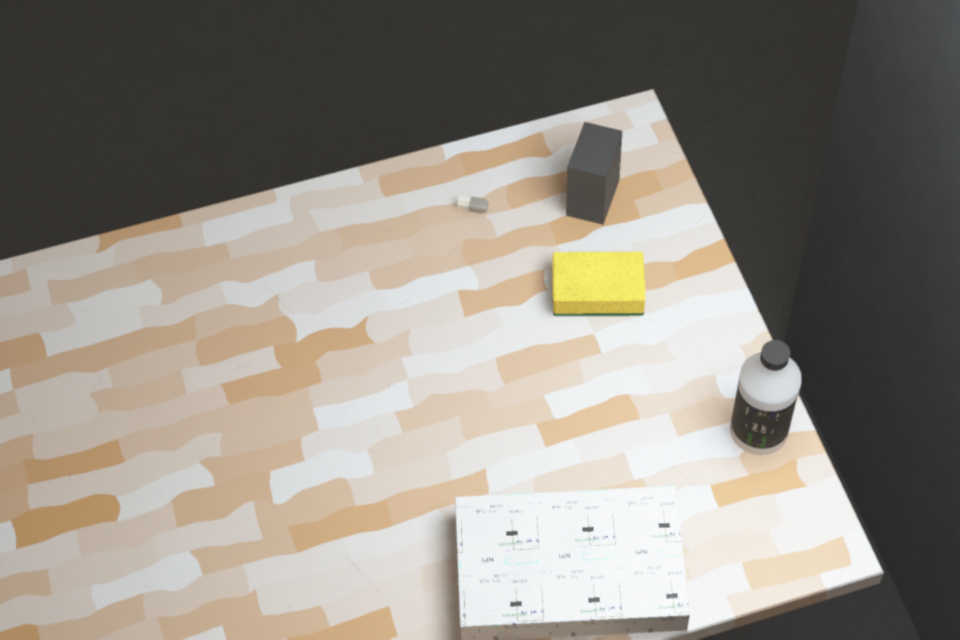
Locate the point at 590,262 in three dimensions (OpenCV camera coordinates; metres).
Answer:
(0.129, -0.067, 2.076)

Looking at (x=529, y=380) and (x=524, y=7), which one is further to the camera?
(x=524, y=7)

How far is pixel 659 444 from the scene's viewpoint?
198.4 cm

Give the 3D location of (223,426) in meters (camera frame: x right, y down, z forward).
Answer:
(-0.291, 0.121, 2.012)

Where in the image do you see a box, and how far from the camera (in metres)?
[593,173], 2.069 metres

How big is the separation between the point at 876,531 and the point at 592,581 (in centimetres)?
103.1

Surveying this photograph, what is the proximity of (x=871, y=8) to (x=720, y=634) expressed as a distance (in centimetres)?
99.9

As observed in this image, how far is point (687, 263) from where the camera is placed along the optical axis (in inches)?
83.25

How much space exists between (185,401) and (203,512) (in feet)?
0.48

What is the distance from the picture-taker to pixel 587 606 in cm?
183.6

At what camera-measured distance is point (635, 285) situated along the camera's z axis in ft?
6.75

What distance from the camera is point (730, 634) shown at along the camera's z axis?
270.0 cm

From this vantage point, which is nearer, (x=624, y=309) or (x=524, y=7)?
(x=624, y=309)

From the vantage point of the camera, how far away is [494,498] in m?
1.91

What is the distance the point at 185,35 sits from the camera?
11.118 feet

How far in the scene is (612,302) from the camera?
2.05 meters

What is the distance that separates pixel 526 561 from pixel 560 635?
8.5cm
